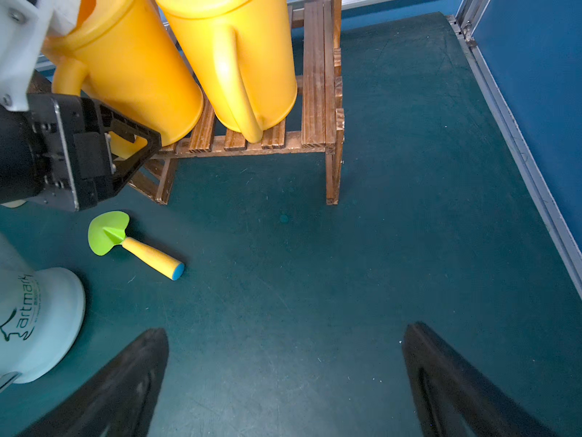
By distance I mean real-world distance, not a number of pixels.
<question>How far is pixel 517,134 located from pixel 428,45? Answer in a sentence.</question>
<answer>A straight line from pixel 517,134 to pixel 428,45 would be 21.1 centimeters long.</answer>
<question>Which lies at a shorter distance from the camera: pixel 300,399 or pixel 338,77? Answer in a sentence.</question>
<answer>For pixel 300,399 versus pixel 338,77, closer to the camera is pixel 338,77.</answer>
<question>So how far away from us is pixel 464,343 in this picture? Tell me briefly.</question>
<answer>The camera's distance to pixel 464,343 comes out to 30.5 centimeters.</answer>
